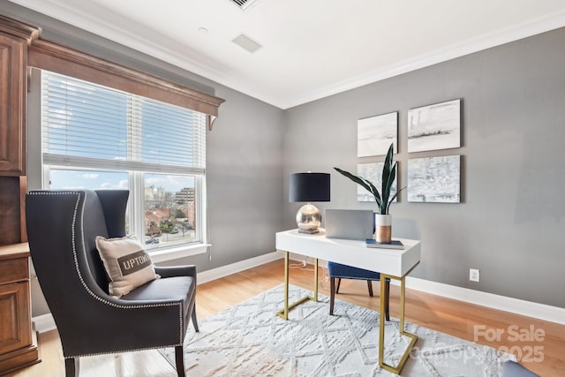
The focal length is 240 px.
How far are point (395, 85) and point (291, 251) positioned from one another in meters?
2.34

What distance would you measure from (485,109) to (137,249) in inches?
129

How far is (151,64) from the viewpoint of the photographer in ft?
8.17

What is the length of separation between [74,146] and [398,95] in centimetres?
332

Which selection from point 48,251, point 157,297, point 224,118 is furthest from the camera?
point 224,118

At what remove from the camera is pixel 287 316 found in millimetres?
2088

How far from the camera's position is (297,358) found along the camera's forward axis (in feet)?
5.28

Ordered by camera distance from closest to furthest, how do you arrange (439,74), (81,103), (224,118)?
1. (81,103)
2. (439,74)
3. (224,118)

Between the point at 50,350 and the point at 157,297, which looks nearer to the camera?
the point at 157,297

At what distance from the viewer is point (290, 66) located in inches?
114

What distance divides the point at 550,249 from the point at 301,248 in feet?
7.09

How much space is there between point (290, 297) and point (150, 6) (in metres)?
2.89

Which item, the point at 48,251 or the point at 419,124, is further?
the point at 419,124

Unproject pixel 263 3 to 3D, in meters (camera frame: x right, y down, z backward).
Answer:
(-0.15, -1.46, -1.91)

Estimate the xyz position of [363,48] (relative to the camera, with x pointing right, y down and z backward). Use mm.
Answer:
(841, -1462, -2504)

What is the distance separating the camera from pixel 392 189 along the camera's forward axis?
284cm

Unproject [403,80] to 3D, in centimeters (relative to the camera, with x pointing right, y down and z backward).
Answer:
(141, -126, -282)

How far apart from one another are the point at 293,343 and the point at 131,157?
222cm

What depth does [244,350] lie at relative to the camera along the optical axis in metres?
1.69

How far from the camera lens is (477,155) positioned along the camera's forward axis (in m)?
2.38

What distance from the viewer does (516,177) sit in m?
2.20

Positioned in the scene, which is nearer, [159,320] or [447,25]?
[159,320]

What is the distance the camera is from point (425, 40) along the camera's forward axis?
2.37 meters
